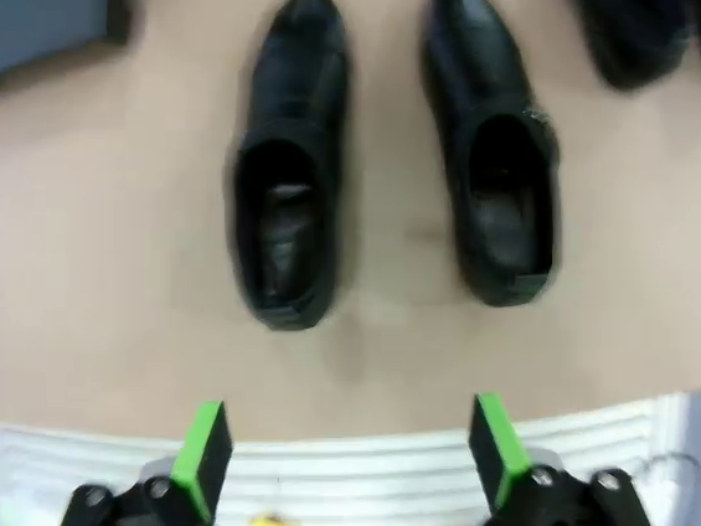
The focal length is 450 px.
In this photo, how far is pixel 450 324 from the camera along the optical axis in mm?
347

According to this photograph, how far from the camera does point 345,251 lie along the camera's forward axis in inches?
13.89

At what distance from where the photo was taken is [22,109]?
37.6cm

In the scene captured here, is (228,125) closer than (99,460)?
Yes

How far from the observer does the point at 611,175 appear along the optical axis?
337 millimetres

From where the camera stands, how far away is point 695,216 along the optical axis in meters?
0.330

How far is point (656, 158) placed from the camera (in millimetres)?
333

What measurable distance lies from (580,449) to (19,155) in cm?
72.8

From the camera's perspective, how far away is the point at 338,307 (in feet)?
1.158

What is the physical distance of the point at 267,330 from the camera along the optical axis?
357 mm

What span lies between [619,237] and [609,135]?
0.292 feet

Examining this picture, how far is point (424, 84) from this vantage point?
347mm

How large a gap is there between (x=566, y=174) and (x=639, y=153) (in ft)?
0.267

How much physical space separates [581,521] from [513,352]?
26.9cm

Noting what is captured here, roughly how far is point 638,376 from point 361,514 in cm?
35.6

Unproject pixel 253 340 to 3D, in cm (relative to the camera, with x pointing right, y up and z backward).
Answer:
(-7.9, -6.3, -35.8)

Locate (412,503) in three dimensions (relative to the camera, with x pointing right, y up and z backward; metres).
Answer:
(0.076, -0.289, -0.486)

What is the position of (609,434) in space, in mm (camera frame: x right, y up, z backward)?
(325, -212, -468)

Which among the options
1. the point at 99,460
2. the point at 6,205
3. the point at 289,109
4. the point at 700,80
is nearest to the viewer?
the point at 289,109

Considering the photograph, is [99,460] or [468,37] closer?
[468,37]

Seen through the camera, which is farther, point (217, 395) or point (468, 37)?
point (217, 395)

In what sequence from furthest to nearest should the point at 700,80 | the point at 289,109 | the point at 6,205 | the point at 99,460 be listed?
the point at 99,460 > the point at 6,205 > the point at 700,80 > the point at 289,109

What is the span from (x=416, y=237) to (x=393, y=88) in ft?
0.407
